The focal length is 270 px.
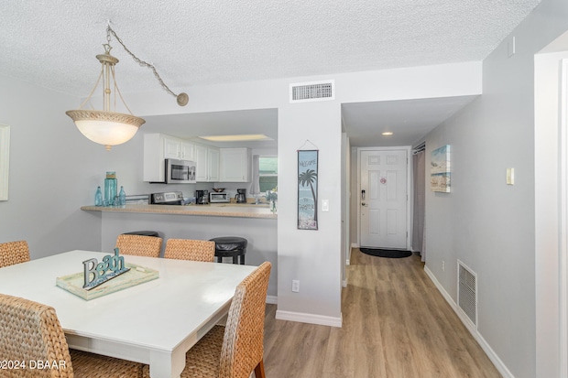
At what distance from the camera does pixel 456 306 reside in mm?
2776

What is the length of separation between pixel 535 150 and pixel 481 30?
34.0 inches

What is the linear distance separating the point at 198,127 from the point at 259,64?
1632 mm

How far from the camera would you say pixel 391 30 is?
1792mm

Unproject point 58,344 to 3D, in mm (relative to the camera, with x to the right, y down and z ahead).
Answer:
(-788, 543, 948)

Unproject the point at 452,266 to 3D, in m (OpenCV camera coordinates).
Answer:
(1.83, 0.85, 2.94)

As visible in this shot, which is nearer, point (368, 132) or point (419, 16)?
point (419, 16)

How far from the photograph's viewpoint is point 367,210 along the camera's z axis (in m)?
5.64

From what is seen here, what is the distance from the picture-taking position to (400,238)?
549 centimetres

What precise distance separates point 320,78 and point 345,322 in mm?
2351

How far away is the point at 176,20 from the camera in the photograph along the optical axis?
1690 millimetres

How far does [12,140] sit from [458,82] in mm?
4137

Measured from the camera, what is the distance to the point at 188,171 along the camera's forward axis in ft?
15.3

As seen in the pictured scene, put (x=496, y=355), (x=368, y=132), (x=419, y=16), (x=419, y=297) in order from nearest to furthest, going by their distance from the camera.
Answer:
(x=419, y=16)
(x=496, y=355)
(x=419, y=297)
(x=368, y=132)

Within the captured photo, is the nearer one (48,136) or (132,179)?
(48,136)

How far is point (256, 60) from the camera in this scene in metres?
2.25

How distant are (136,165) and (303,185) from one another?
284 centimetres

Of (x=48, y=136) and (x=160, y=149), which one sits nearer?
(x=48, y=136)

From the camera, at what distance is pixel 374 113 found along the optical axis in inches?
114

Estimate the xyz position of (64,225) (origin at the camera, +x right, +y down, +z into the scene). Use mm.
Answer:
(-2557, 426, 3158)

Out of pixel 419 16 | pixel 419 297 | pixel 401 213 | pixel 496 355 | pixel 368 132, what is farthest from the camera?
pixel 401 213

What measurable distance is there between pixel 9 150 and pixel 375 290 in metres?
4.21

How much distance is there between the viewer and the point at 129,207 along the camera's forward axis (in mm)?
3365
